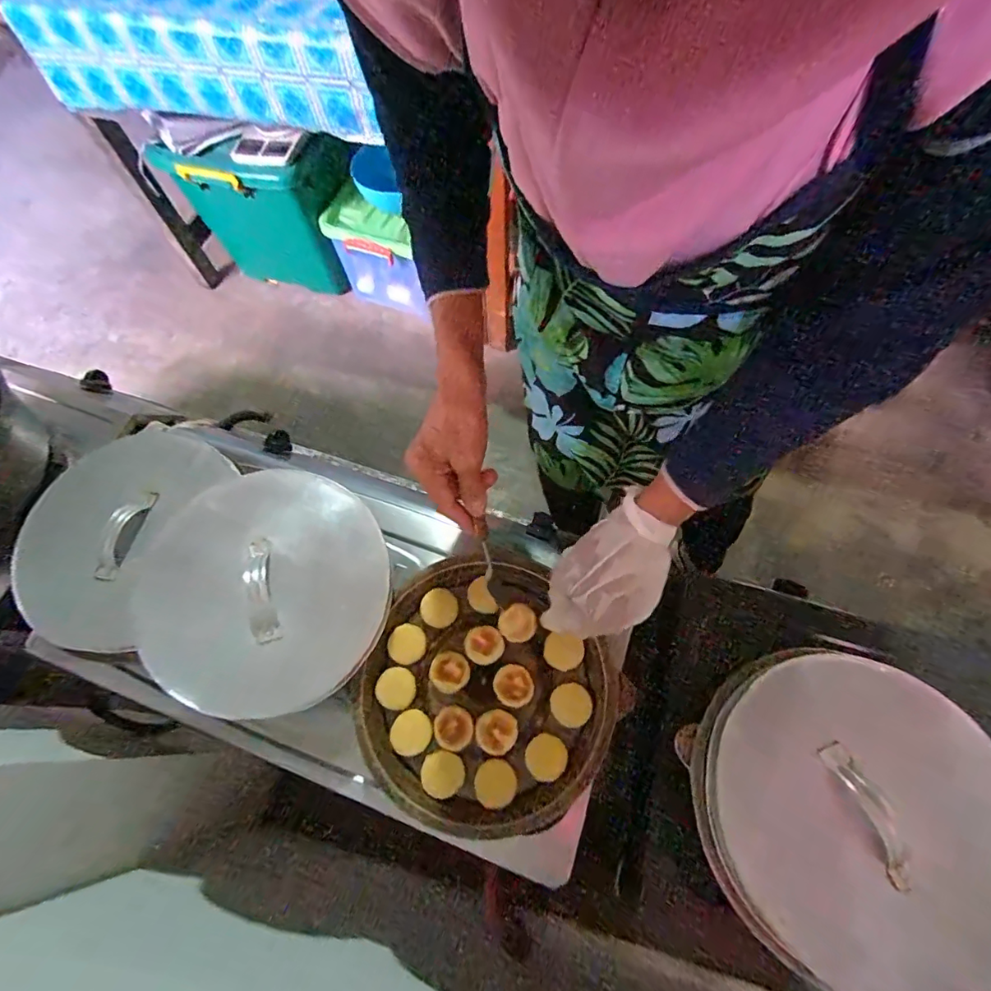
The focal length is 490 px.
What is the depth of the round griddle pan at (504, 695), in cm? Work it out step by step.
Edge pixels: (497, 551), (497, 840)
Real span ≈ 30.0 cm
Apparent span = 840 − 551 = 289 px
Distance from the camera = focal length × real span / apparent span = 490 × 30.0 / 289 = 50.9 cm
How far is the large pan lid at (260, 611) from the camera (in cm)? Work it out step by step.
Edge pixels: (130, 596), (390, 595)
Real span ≈ 27.2 cm
Apparent span = √((390 − 130)² + (596 − 595)²) = 260 px
Distance from the camera = focal length × real span / apparent span = 490 × 27.2 / 260 = 51.3 cm
